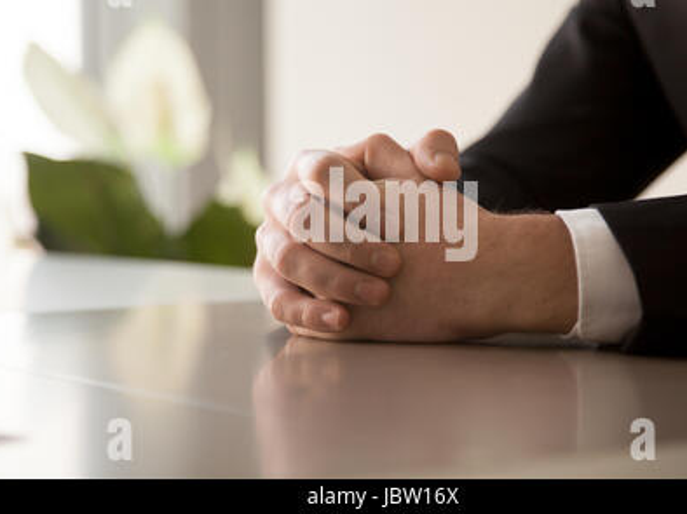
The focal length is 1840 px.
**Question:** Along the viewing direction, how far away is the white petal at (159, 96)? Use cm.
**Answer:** Estimated at 164.1 centimeters.

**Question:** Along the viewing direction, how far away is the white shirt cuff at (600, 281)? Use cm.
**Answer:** Estimated at 95.2 centimeters.

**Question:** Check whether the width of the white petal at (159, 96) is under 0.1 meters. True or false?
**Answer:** true

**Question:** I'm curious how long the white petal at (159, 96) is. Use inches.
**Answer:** About 5.0 inches.

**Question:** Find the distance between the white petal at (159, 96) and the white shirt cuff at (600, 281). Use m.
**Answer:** Roughly 0.771 meters in a straight line.

